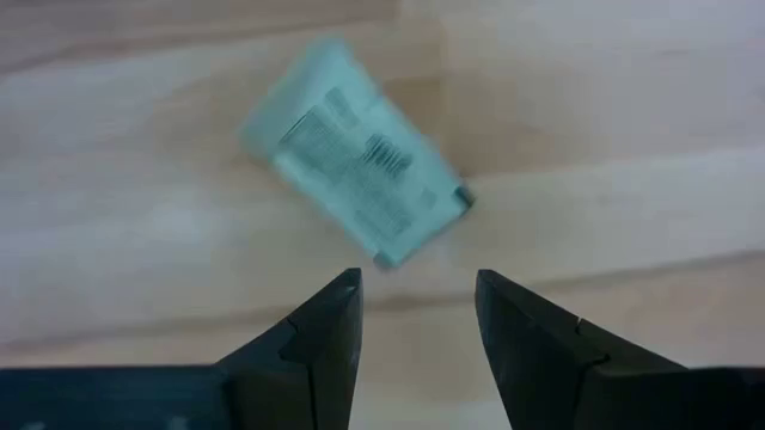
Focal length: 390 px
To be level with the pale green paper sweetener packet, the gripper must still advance 1.1cm.
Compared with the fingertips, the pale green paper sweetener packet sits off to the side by 2.5cm to the left.
